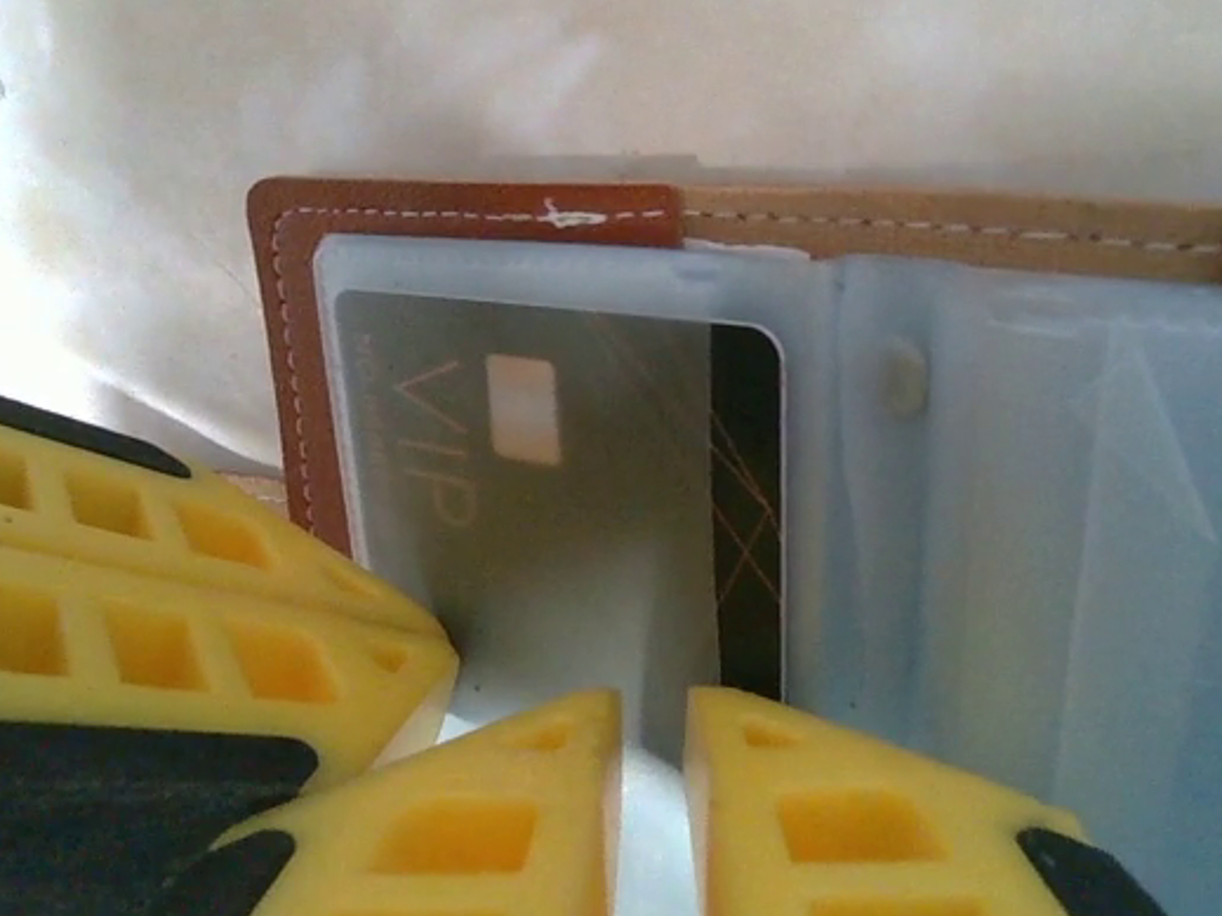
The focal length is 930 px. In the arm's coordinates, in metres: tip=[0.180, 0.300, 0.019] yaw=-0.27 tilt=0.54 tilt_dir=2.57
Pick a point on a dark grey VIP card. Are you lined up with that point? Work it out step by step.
Dark grey VIP card: pixel (566, 472)
Spot straight below the gripper: (662, 727)
Error right in the picture ≈ -0.011 m
Error up in the picture ≈ 0.025 m
Picture right, in the arm's axes = (cos(yaw), sin(yaw)) = (cos(-0.27), sin(-0.27)) = (0.964, -0.267)
Picture up, in the arm's axes = (-sin(yaw), cos(yaw)) = (0.267, 0.964)
Move = error right × picture right + error up × picture up = -0.011 × (0.964, -0.267) + 0.025 × (0.267, 0.964) = (-0.004, 0.027) m
New position = tip + move = (0.180, 0.300) + (-0.004, 0.027) = (0.176, 0.327) m
Distance to move = √((-0.004)² + 0.027²) = 0.027 m
Lined up (within 0.02 m)? 0.027 ≥ 0.02, so no
